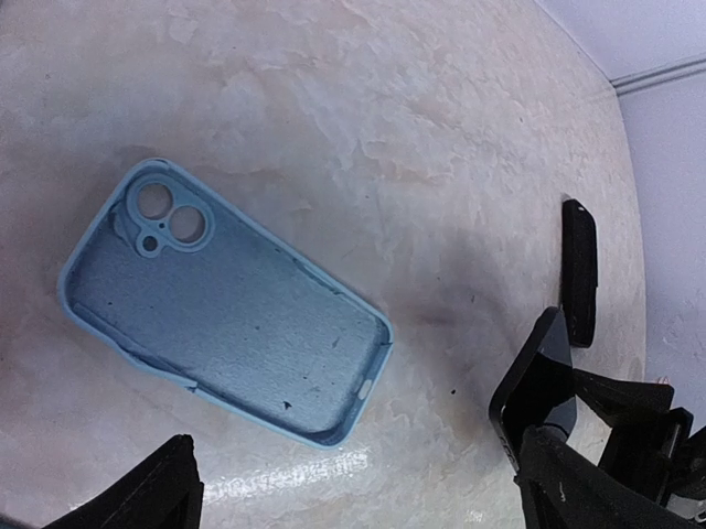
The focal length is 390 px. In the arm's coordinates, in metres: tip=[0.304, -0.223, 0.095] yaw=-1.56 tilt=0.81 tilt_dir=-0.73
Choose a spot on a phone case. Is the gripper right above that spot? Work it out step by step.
Phone case: at (222, 311)
Spot straight below the gripper: (246, 397)
Offset right in the image ≈ -0.011 m
Offset up in the image ≈ 0.040 m
Image right, in the arm's axes = (cos(yaw), sin(yaw)) = (cos(-1.56), sin(-1.56)) = (0.011, -1.000)
Image up, in the arm's axes = (-sin(yaw), cos(yaw)) = (1.000, 0.011)
Move = offset right · image right + offset up · image up = -0.011 · (0.011, -1.000) + 0.040 · (1.000, 0.011) = (0.040, 0.011) m
Target = tip + move = (0.304, -0.223) + (0.040, 0.011) = (0.344, -0.212) m
Distance to move = √(0.040² + 0.011²) = 0.041 m
Lined up (within 0.02 m)? 0.041 ≥ 0.02, so no
